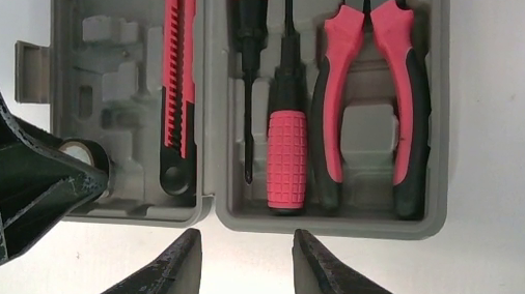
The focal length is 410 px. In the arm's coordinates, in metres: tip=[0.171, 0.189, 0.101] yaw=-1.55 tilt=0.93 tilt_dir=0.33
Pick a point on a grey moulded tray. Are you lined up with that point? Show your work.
Grey moulded tray: at (97, 75)
Going straight down, the gripper lands at: (300, 219)
Error right in the picture ≈ -0.150 m
Error up in the picture ≈ 0.096 m
Picture right, in the arm's axes = (cos(yaw), sin(yaw)) = (cos(-1.55), sin(-1.55)) = (0.021, -1.000)
Picture up, in the arm's axes = (-sin(yaw), cos(yaw)) = (1.000, 0.021)
Move = error right × picture right + error up × picture up = -0.150 × (0.021, -1.000) + 0.096 × (1.000, 0.021) = (0.093, 0.152) m
New position = tip + move = (0.171, 0.189) + (0.093, 0.152) = (0.264, 0.341) m
Distance to move = √(0.093² + 0.152²) = 0.178 m
Lined up (within 0.02 m)? 0.178 ≥ 0.02, so no
